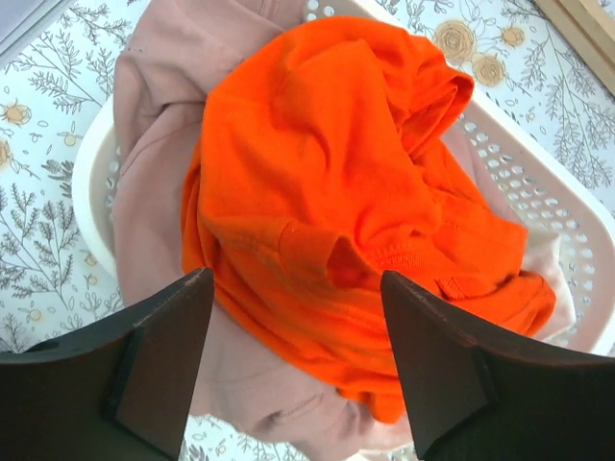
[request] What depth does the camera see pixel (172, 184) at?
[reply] 23.1 centimeters
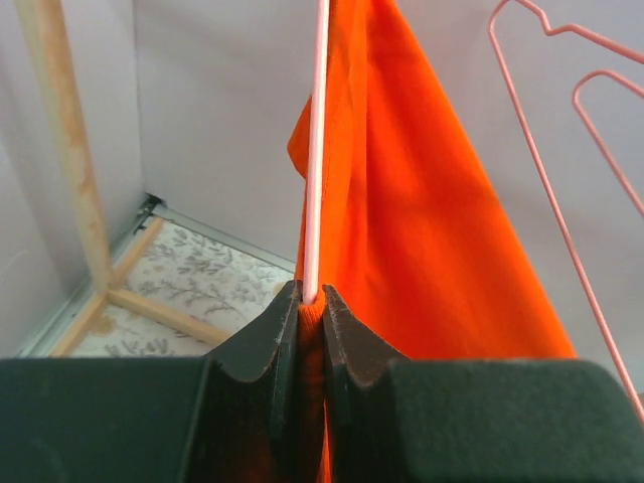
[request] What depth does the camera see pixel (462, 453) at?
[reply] 2.9 centimeters
